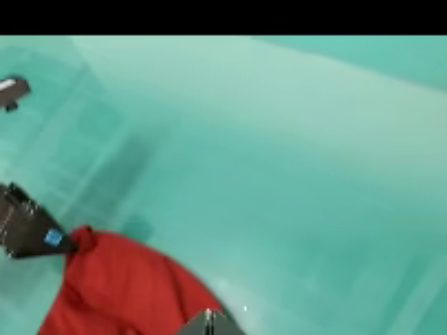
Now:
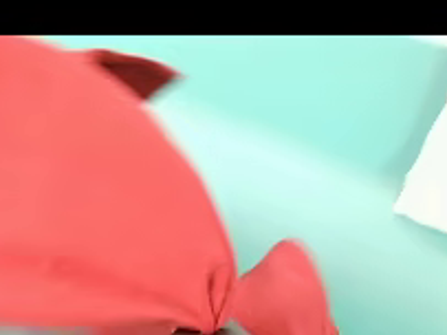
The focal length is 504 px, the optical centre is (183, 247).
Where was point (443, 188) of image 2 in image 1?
out of view
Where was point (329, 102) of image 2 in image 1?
out of view
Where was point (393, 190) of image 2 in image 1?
out of view
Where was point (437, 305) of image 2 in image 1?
out of view
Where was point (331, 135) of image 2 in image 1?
out of view
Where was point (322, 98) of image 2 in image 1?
out of view
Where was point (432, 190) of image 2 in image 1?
out of view
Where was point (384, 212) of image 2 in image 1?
out of view
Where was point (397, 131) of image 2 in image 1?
out of view
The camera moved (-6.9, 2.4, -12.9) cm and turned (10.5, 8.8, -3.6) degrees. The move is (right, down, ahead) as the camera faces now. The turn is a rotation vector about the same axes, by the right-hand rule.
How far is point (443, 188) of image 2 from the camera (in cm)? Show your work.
Same point in image 1: out of view, so can't triangulate
Depth ~ 64.8 cm
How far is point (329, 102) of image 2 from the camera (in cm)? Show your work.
Same point in image 1: out of view, so can't triangulate
Depth ~ 71.5 cm
